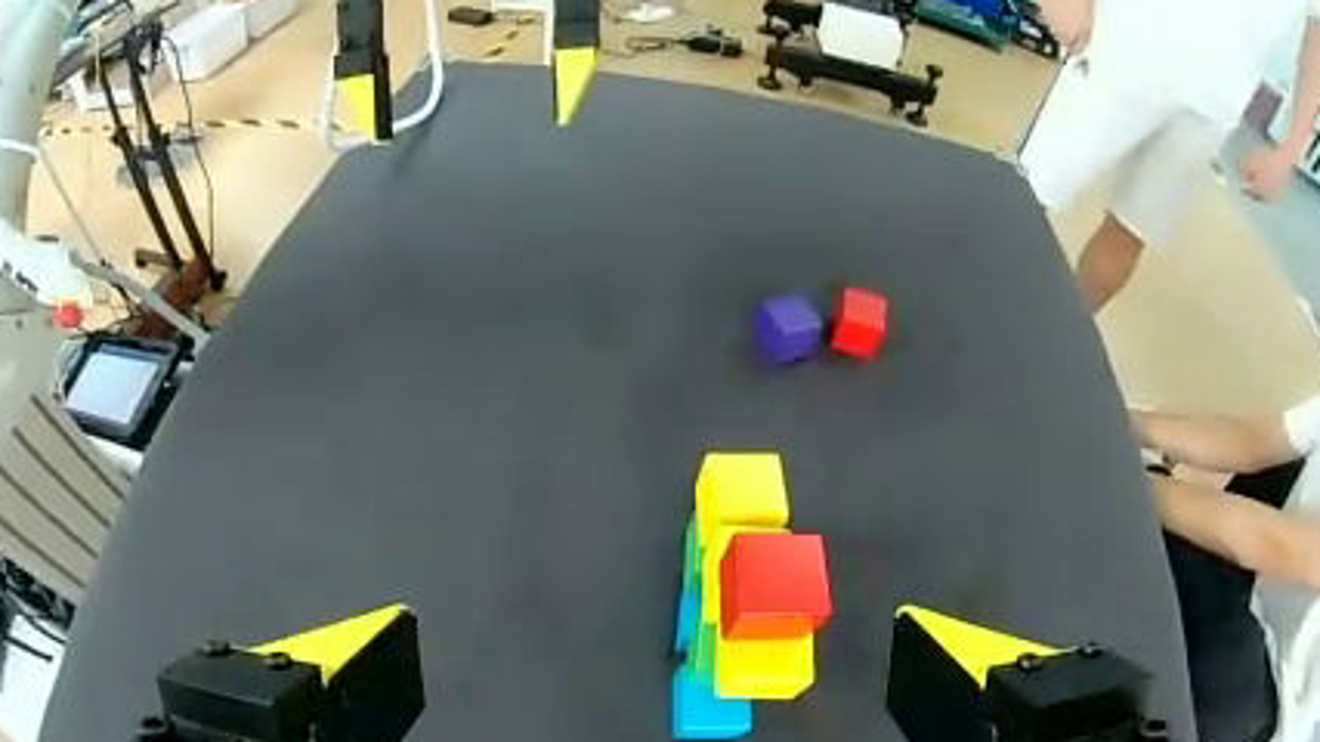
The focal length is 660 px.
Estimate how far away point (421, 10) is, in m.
2.384
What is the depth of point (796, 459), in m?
0.368
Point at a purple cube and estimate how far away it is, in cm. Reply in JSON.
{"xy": [786, 319], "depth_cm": 39.8}
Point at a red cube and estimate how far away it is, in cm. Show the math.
Location: (771, 567)
Edges: (721, 585), (826, 585)
Apparent size = 826 - 721 = 105 px
Actual size ≈ 3.4 cm
Distance = focal length * actual size / apparent size = 660 * 3.4 / 105 = 21.4 cm
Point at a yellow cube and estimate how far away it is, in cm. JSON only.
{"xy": [752, 666], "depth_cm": 21.3}
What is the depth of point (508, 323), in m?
0.406
